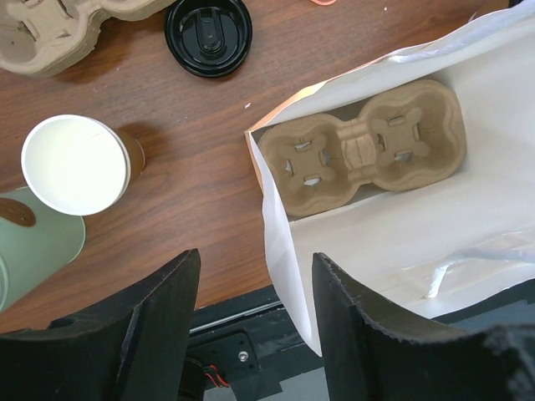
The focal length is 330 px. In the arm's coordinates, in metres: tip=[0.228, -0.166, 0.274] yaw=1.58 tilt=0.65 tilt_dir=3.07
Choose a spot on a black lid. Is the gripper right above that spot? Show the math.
Black lid: at (209, 32)
Where the gripper would land: (250, 181)
Error right in the picture ≈ -0.042 m
Error up in the picture ≈ 0.163 m
Picture right, in the arm's axes = (cos(yaw), sin(yaw)) = (cos(1.58), sin(1.58)) = (-0.009, 1.000)
Picture up, in the arm's axes = (-sin(yaw), cos(yaw)) = (-1.000, -0.009)
Move = error right · picture right + error up · picture up = -0.042 · (-0.009, 1.000) + 0.163 · (-1.000, -0.009) = (-0.163, -0.043) m
Goal = tip + move = (0.228, -0.166) + (-0.163, -0.043) = (0.065, -0.209) m
Distance to move = √((-0.163)² + (-0.043)²) = 0.169 m
Lined up (within 0.02 m)? 0.169 ≥ 0.02, so no
